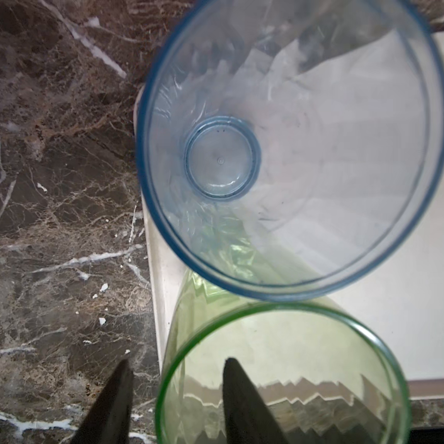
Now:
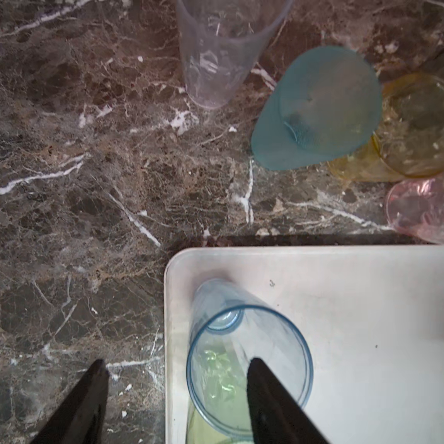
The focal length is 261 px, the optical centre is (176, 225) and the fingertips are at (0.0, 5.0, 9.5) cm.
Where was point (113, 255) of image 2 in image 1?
[56, 99]
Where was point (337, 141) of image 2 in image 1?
out of view
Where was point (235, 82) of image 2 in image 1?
out of view
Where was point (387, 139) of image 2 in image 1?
out of view
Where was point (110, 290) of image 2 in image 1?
[60, 154]
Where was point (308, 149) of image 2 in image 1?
out of view
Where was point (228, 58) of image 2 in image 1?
out of view
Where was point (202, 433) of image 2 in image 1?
[195, 310]
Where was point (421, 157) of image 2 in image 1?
out of view
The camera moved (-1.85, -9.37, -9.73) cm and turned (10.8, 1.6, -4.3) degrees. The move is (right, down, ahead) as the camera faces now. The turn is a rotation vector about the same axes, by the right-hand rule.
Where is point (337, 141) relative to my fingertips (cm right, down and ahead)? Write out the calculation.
In image 1: out of view, so can't triangulate
Depth ≈ 19.7 cm
Right of the camera ≈ 12.2 cm
Down from the camera ≈ -5.9 cm
From the fingertips = (right, down, depth) − fingertips = (12.2, -5.9, 19.7) − (0.0, 5.0, 9.5) = (12.2, -10.9, 10.2) cm
Between the fingers? no
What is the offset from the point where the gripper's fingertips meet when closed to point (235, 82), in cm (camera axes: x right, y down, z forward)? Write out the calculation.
In image 1: out of view, so can't triangulate
Depth ≈ 24.1 cm
Right of the camera ≈ 5.5 cm
Down from the camera ≈ -12.4 cm
From the fingertips = (right, down, depth) − fingertips = (5.5, -12.4, 24.1) − (0.0, 5.0, 9.5) = (5.5, -17.4, 14.6) cm
Between the fingers? no
